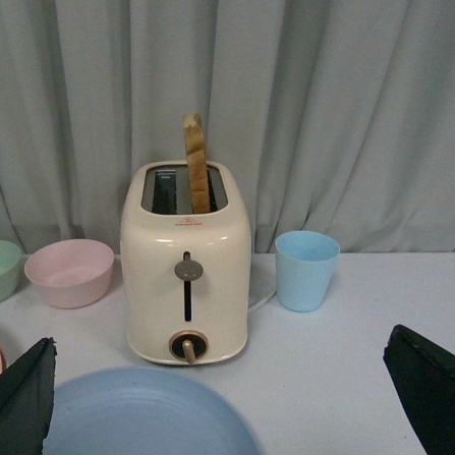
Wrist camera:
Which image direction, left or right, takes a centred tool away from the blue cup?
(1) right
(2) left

2

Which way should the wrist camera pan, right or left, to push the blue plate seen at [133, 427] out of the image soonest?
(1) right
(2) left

1

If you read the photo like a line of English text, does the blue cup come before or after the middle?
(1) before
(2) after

2

